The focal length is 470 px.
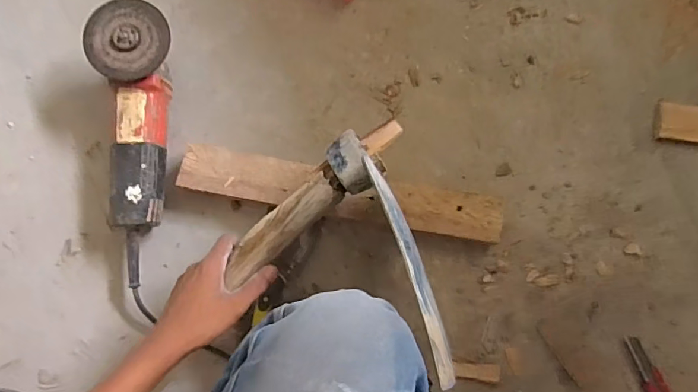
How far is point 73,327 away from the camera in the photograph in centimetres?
60.9

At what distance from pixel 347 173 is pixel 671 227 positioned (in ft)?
1.509

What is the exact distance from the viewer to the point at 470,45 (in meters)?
0.657

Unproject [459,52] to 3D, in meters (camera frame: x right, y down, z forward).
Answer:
(0.156, -0.203, 0.657)

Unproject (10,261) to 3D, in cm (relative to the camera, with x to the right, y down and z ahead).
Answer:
(-43.7, 8.4, 61.5)

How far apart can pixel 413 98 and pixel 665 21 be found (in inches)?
15.19

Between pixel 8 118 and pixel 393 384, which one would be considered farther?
pixel 8 118

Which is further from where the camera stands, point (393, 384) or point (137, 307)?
point (137, 307)

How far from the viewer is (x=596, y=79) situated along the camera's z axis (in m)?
0.652

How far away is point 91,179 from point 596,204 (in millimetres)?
679

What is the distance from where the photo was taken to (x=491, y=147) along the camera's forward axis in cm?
64.0

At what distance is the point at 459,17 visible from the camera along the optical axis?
0.661 metres

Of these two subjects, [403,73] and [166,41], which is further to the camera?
[403,73]

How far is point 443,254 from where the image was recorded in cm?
62.3

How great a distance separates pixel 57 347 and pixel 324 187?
0.412 m

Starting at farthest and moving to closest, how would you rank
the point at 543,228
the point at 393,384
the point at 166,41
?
the point at 543,228, the point at 166,41, the point at 393,384

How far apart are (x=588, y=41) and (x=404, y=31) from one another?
10.39 inches

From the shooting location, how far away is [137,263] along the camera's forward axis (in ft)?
1.915

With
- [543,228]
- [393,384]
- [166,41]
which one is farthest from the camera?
[543,228]

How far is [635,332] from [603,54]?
0.384m

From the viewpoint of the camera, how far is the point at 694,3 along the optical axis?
0.667 metres

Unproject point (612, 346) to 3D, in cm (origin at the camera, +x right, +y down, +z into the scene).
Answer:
(34.4, 19.7, 59.8)

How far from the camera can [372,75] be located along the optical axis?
2.124ft
